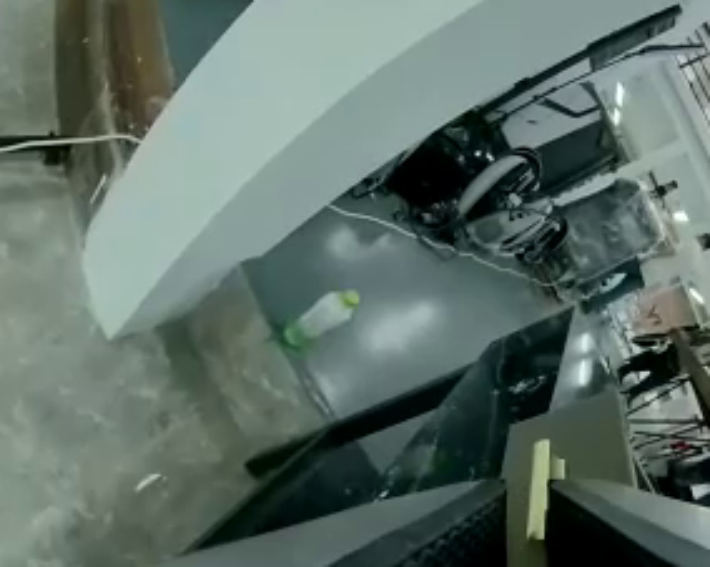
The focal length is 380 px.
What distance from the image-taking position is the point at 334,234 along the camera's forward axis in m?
1.11

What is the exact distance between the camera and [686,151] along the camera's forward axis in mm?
4047

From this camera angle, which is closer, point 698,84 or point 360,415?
point 360,415

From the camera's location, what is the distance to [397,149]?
630 millimetres

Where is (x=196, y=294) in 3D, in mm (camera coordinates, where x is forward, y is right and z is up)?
(899, -353, -23)

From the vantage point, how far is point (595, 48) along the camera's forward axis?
4.744ft

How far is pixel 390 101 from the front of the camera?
46.4 centimetres

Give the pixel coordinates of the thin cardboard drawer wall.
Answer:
[533, 487]

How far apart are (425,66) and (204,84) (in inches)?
13.12

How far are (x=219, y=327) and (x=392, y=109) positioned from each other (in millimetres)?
651

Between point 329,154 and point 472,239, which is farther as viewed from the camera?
point 472,239

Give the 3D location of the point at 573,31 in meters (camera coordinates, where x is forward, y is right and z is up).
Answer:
(0.391, 0.253, 0.345)

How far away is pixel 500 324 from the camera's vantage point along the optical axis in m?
1.74

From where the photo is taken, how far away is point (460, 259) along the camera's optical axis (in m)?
1.67

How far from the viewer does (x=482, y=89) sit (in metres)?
0.50

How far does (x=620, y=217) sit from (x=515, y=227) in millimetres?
1208

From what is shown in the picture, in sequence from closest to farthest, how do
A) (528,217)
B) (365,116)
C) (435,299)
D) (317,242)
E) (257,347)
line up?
1. (365,116)
2. (257,347)
3. (317,242)
4. (435,299)
5. (528,217)

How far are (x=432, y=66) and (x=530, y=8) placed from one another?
5.08 inches
